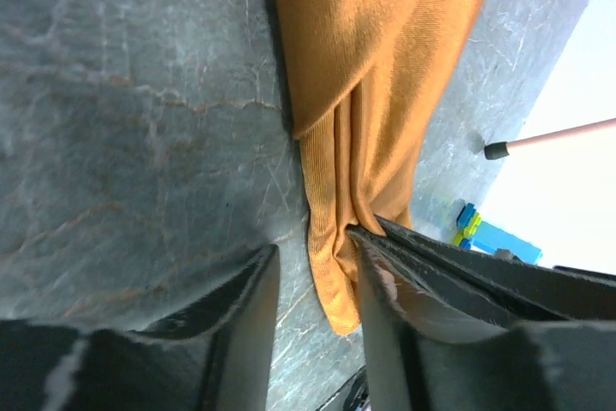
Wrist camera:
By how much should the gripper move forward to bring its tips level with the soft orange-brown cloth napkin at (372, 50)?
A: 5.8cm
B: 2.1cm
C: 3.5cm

B

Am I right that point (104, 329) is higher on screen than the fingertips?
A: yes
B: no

B

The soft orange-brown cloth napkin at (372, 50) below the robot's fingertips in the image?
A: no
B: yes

A

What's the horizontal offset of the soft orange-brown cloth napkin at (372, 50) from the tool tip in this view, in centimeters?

Right by 1.7cm

